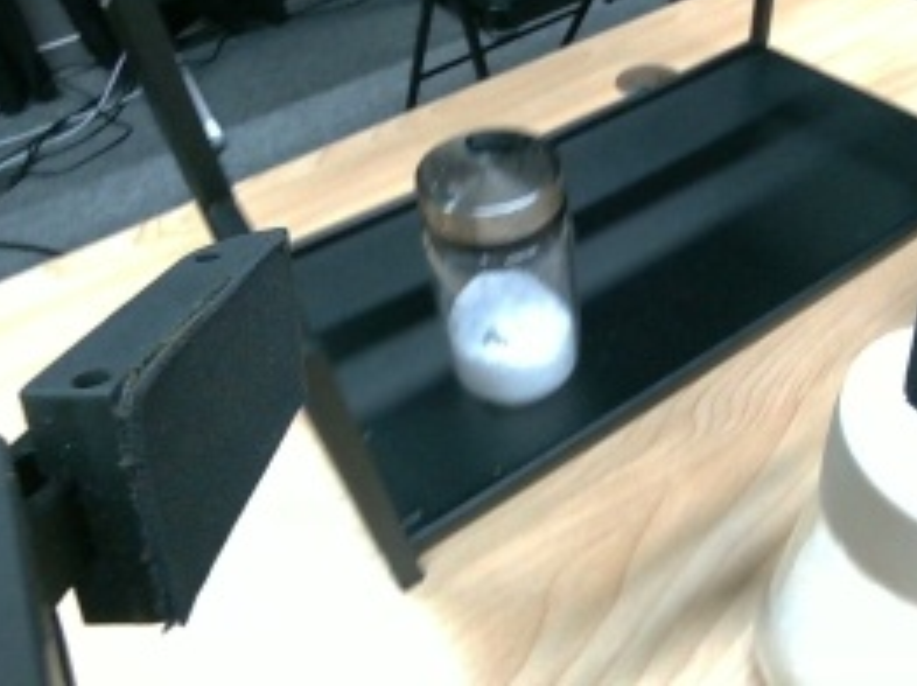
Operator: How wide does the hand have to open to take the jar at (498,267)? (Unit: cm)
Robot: 5 cm
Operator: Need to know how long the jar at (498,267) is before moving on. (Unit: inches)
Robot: 4 in
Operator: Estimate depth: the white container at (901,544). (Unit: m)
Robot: 0.16 m
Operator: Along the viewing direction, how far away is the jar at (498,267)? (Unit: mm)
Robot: 273 mm
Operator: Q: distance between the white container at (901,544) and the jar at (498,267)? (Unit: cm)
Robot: 16 cm
